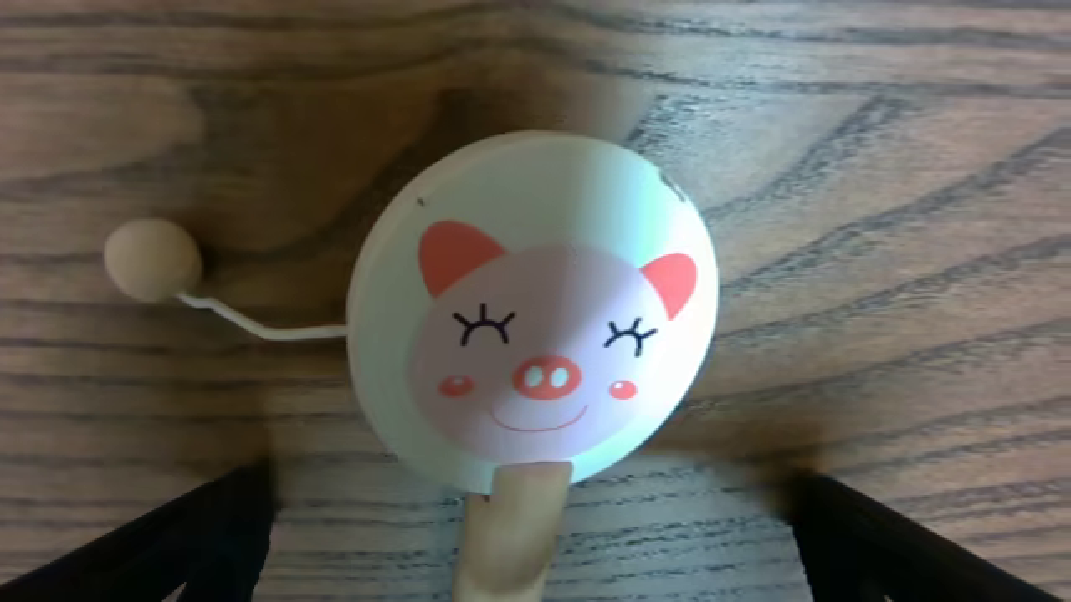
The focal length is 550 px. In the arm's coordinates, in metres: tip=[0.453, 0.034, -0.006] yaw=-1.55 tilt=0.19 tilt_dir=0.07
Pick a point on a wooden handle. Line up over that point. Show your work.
Wooden handle: pixel (507, 544)
Where the gripper would land: (532, 494)
Offset right in the picture: about -0.004 m
Offset up in the picture: about 0.002 m
Picture right, in the arm's axes = (cos(yaw), sin(yaw)) = (cos(-1.55), sin(-1.55)) = (0.021, -1.000)
Picture up, in the arm's axes = (-sin(yaw), cos(yaw)) = (1.000, 0.021)
Move = offset right * picture right + offset up * picture up = -0.004 * (0.021, -1.000) + 0.002 * (1.000, 0.021) = (0.002, 0.004) m
New position = tip + move = (0.453, 0.034) + (0.002, 0.004) = (0.455, 0.038) m
Distance to move = sqrt(0.002^2 + 0.004^2) = 0.004 m
Lined up before moving (within 0.02 m)? 0.004 < 0.02, so yes
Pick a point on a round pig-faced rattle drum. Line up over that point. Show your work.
Round pig-faced rattle drum: pixel (536, 310)
Where the gripper would land: (532, 494)
Offset right in the picture: about 0.000 m
Offset up in the picture: about 0.039 m
Picture right, in the arm's axes = (cos(yaw), sin(yaw)) = (cos(-1.55), sin(-1.55)) = (0.021, -1.000)
Picture up, in the arm's axes = (-sin(yaw), cos(yaw)) = (1.000, 0.021)
Move = offset right * picture right + offset up * picture up = 0.000 * (0.021, -1.000) + 0.039 * (1.000, 0.021) = (0.039, 0.001) m
New position = tip + move = (0.453, 0.034) + (0.039, 0.001) = (0.492, 0.035) m
Distance to move = sqrt(0.039^2 + 0.001^2) = 0.039 m
Lined up before moving (within 0.02 m)? 0.039 >= 0.02, so no
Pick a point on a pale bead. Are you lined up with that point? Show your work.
Pale bead: pixel (151, 261)
Where the gripper would land: (532, 494)
Offset right in the picture: about -0.058 m
Offset up in the picture: about 0.041 m
Picture right, in the arm's axes = (cos(yaw), sin(yaw)) = (cos(-1.55), sin(-1.55)) = (0.021, -1.000)
Picture up, in the arm's axes = (-sin(yaw), cos(yaw)) = (1.000, 0.021)
Move = offset right * picture right + offset up * picture up = -0.058 * (0.021, -1.000) + 0.041 * (1.000, 0.021) = (0.040, 0.059) m
New position = tip + move = (0.453, 0.034) + (0.040, 0.059) = (0.493, 0.093) m
Distance to move = sqrt(0.040^2 + 0.059^2) = 0.071 m
Lined up (within 0.02 m)? 0.071 >= 0.02, so no
